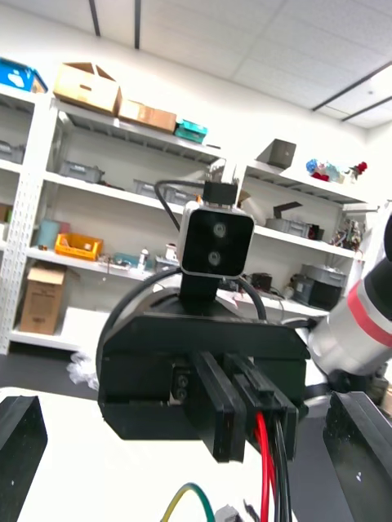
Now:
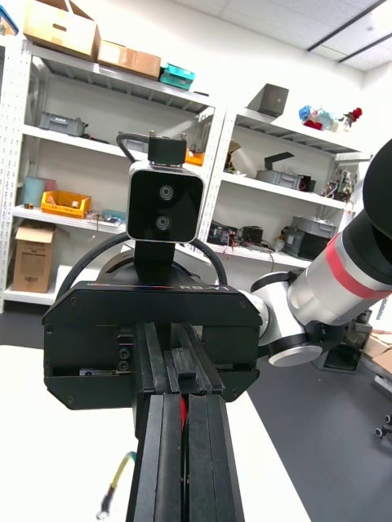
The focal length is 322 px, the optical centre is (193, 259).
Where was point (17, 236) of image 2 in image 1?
[29, 277]
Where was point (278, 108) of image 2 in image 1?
[287, 161]
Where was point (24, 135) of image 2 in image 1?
[44, 181]
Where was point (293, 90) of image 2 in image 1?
[300, 145]
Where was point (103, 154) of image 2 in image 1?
[117, 200]
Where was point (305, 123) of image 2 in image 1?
[312, 175]
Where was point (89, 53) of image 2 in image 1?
[111, 109]
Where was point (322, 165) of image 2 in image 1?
[329, 214]
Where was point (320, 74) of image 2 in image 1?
[325, 131]
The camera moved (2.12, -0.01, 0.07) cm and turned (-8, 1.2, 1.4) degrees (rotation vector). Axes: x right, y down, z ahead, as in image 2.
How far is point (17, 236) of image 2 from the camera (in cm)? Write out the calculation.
Match in image 1: (29, 277)
Lens distortion: small
Without the rotation = (29, 277) rotated by (8, -1.2, -1.4) degrees = (20, 236)
Disparity in x = 20 − 17 = 3 px, too small to triangulate
Depth ≈ 230.4 cm
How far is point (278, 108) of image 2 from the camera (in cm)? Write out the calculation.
Match in image 1: (287, 161)
Lens distortion: small
Without the rotation = (287, 161) rotated by (8, -1.2, -1.4) degrees = (282, 108)
Disparity in x = 282 − 278 = 4 px, too small to triangulate
Depth ≈ 246.3 cm
